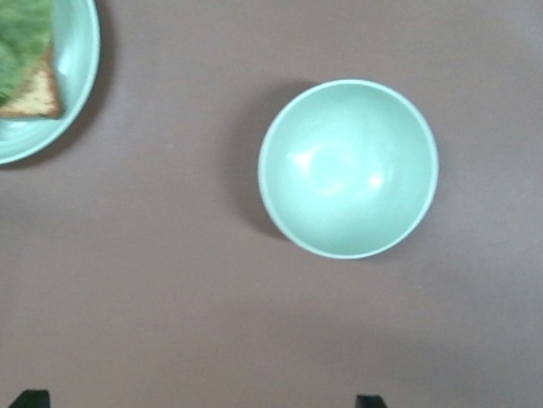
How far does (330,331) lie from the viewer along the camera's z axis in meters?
0.46

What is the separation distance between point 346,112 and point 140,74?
0.17 meters

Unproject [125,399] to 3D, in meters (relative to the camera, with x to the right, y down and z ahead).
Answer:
(-0.133, 0.177, 0.453)

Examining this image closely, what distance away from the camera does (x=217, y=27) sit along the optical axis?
0.43 m

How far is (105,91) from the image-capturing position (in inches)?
16.97

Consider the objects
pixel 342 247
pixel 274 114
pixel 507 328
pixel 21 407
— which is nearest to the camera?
pixel 21 407

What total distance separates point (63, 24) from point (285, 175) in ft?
0.71

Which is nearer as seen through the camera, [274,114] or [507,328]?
[274,114]

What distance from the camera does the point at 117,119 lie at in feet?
1.42

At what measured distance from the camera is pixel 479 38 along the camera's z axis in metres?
0.45

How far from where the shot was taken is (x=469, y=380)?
1.566 ft

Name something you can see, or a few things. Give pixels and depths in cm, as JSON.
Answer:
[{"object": "pale green bowl", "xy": [348, 168], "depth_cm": 44.1}]

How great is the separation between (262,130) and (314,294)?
0.495 feet

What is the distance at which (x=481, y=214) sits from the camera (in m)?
0.47

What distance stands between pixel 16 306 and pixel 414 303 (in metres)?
0.35

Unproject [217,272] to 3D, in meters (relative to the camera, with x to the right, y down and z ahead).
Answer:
(-0.048, 0.061, 0.451)

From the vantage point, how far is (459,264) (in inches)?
18.43

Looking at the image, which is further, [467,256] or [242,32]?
[467,256]
